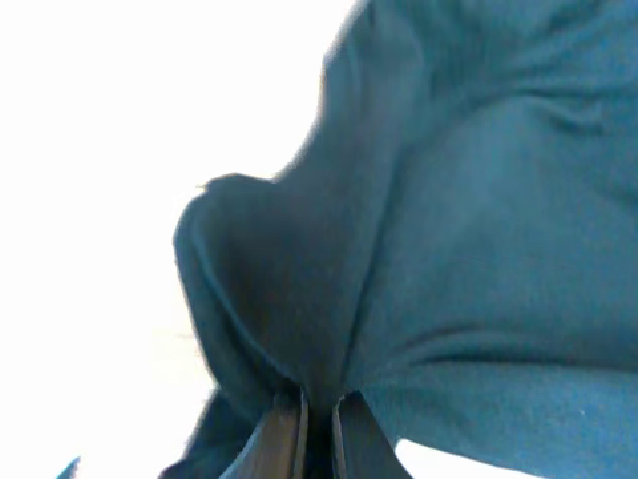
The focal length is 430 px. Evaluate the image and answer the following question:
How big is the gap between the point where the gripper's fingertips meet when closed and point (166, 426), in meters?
0.318

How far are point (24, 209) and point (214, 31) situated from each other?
0.688 feet

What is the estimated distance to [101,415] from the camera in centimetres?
35.5

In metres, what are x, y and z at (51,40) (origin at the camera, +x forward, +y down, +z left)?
(0.348, -0.161, 0.216)

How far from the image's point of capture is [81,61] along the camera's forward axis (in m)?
0.348

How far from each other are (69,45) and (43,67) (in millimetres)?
28

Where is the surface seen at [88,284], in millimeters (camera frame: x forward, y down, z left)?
(348, 36, 186)

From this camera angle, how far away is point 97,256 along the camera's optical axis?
34.9 centimetres

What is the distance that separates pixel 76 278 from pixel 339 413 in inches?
13.37

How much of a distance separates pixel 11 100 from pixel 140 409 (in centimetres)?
27.2

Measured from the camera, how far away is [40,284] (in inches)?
13.64

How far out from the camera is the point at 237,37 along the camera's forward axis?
348 millimetres

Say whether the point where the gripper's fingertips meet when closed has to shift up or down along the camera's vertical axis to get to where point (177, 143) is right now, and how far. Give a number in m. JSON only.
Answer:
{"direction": "up", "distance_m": 0.112}

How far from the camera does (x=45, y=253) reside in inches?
13.65

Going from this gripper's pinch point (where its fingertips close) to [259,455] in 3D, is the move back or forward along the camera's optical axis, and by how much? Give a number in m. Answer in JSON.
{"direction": "back", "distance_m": 0.035}

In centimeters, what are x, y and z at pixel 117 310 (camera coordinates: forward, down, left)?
(35.0, 5.8, 16.3)

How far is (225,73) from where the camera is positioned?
34.9cm

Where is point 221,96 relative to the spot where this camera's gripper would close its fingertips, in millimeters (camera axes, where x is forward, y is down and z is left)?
(254, -149, 79)

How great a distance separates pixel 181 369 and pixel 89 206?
151mm

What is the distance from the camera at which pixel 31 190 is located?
0.347 metres

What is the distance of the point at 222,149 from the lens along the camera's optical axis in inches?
13.79

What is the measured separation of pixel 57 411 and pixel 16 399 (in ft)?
0.112
